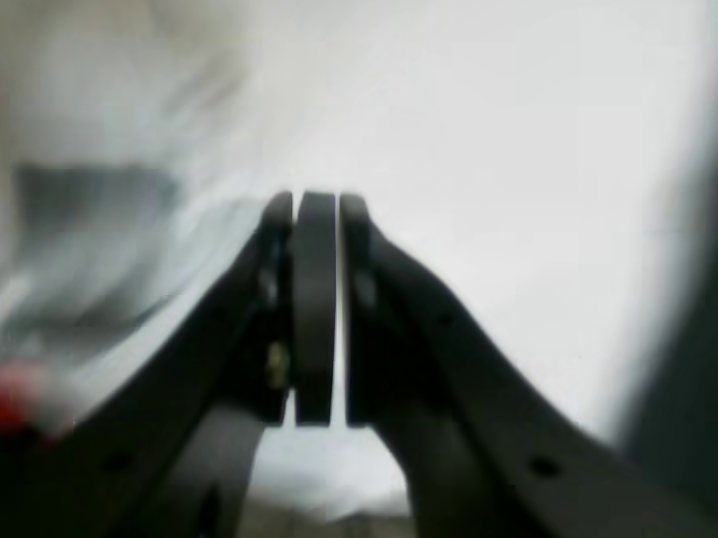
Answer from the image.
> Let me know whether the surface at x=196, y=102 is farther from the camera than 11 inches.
no
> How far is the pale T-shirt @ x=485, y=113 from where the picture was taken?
roughly 19 centimeters
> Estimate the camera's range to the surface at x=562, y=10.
roughly 18 centimeters
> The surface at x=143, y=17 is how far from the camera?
roughly 16 centimeters
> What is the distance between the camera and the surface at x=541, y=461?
roughly 6 centimeters
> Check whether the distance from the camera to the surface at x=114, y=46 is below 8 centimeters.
no
